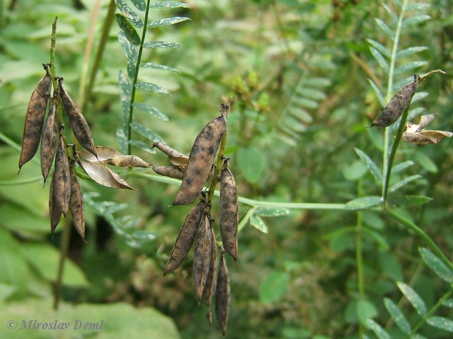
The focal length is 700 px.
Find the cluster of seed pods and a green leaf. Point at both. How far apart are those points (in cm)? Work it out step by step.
Cluster of seed pods: at (203, 217), depth ≈ 18.1 cm
Green leaf: at (51, 264), depth ≈ 30.6 cm
Difference across the image ≈ 7.6 cm
Depth difference = 30.6 - 18.1 = 12.5 cm
Total distance = √(difference across the image² + depth difference²) = √(7.6² + 12.5²) = 14.6 cm
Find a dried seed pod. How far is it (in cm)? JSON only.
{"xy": [35, 118], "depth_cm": 18.0}
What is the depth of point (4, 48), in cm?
30.5
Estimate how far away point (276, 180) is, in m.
0.322
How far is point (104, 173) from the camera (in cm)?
18.2
